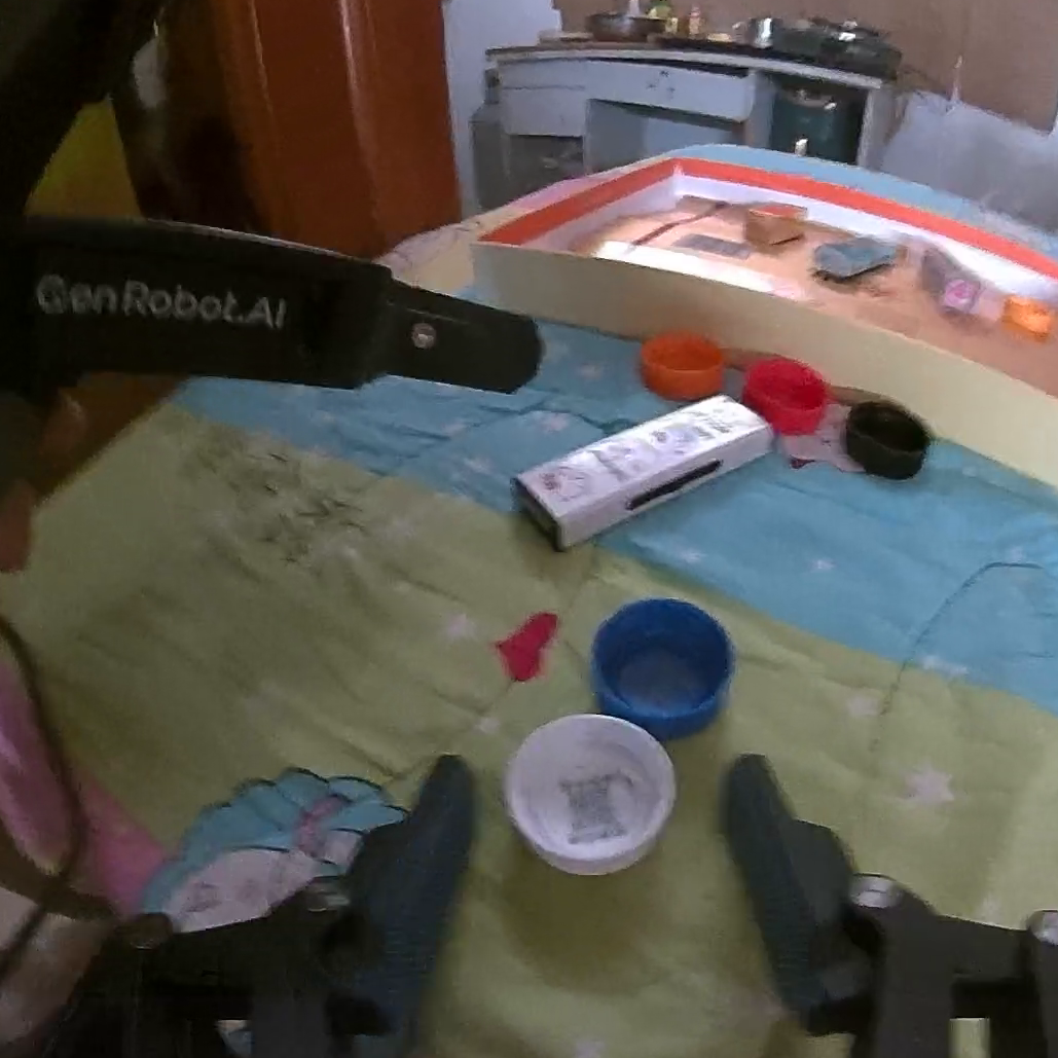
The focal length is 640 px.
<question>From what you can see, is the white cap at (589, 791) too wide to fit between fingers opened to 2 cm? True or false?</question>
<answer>true</answer>
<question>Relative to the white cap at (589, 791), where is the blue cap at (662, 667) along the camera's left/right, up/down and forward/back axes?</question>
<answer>1.6 cm to the right, 2.3 cm up and 1.9 cm forward</answer>
